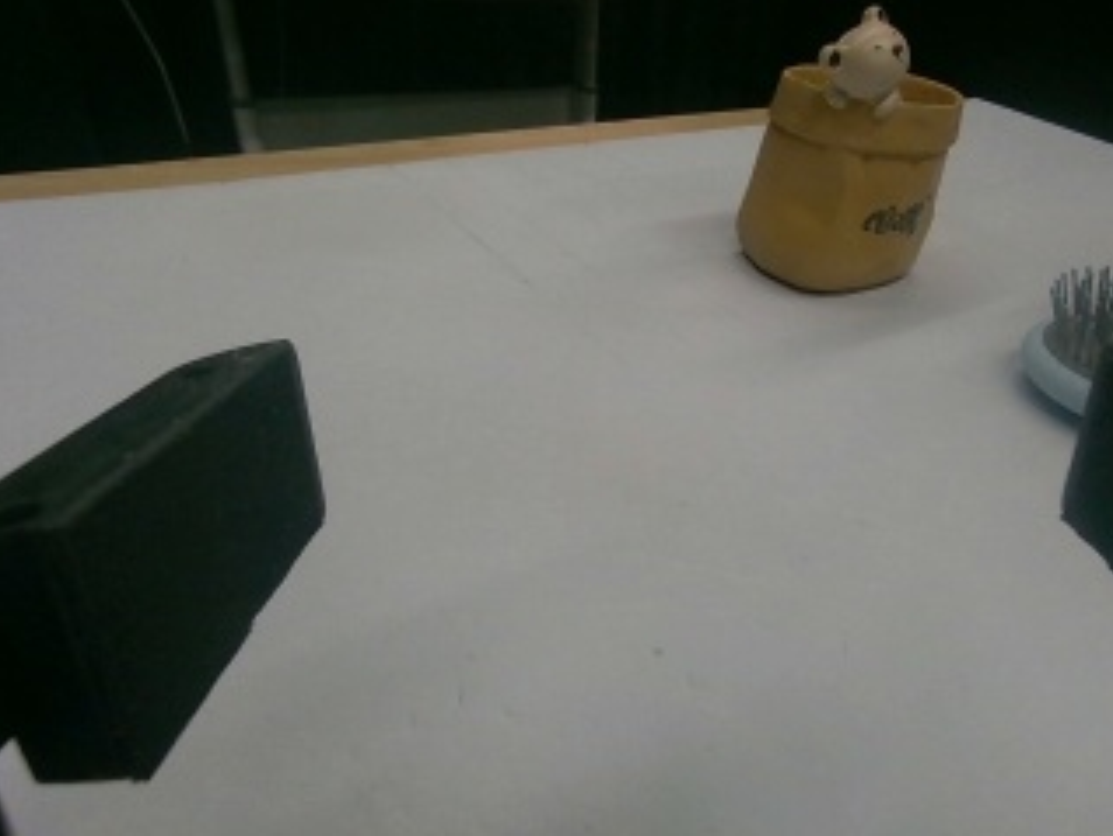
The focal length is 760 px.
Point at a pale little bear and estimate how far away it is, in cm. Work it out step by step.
Position in the image: (866, 54)
Edge pixels: (842, 40), (899, 107)
Size in the image = sqrt((899 - 842)**2 + (107 - 40)**2) = 88 px
True size ~ 3.3 cm
Depth = focal length * true size / size in the image = 760 * 3.3 / 88 = 28.5 cm
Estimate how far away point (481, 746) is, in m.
0.143
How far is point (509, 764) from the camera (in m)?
0.141
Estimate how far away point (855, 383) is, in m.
0.266
